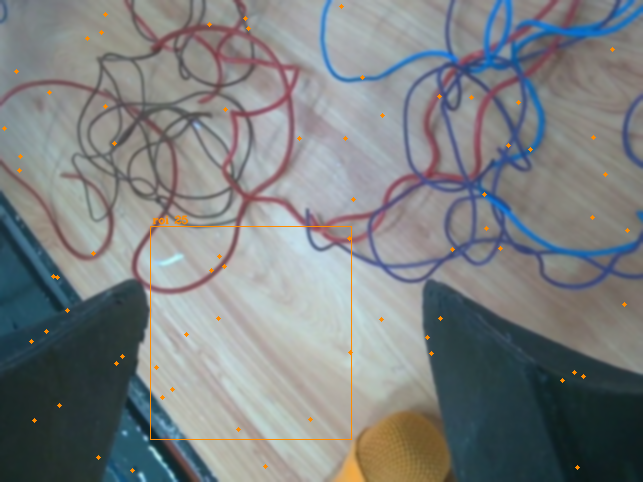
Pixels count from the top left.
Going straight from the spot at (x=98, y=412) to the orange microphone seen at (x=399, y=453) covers seven inches.
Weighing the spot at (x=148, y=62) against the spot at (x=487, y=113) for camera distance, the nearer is the spot at (x=487, y=113).
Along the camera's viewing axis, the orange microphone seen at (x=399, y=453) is nine inches out.
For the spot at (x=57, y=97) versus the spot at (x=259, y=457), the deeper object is the spot at (x=57, y=97).
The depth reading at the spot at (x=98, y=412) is four inches.
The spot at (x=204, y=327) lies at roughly thirteen inches from the camera.
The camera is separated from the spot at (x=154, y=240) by fourteen inches.
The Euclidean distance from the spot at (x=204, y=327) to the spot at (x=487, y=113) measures ten inches.
